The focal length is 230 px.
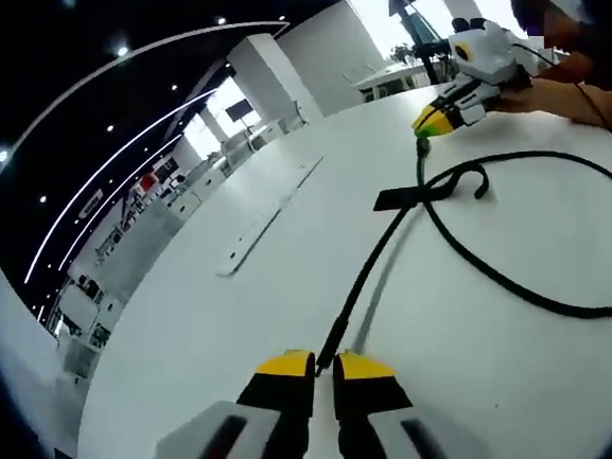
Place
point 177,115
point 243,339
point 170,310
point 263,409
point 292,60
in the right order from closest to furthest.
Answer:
1. point 263,409
2. point 243,339
3. point 170,310
4. point 292,60
5. point 177,115

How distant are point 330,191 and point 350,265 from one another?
14.2 cm

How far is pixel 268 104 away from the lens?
3.869 metres

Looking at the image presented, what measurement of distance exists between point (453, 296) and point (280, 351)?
5.02 inches

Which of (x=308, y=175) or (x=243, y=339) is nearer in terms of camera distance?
(x=243, y=339)

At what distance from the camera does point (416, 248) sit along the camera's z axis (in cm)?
15.3

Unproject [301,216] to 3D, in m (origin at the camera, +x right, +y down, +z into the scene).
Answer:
(-0.005, -0.016, 0.286)

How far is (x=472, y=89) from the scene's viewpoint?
0.184m

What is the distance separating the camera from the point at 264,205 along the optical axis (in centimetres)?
39.3

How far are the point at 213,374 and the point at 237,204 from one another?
40.6 cm

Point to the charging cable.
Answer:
[472, 254]

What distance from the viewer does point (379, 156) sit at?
11.82 inches

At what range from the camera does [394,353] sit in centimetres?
10.6

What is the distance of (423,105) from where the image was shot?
39.3 cm

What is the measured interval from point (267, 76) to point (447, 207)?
14.195 feet

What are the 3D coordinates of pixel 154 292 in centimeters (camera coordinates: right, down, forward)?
(-37.9, 14.6, 44.5)

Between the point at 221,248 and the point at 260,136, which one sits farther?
the point at 260,136

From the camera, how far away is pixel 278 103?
148.35 inches
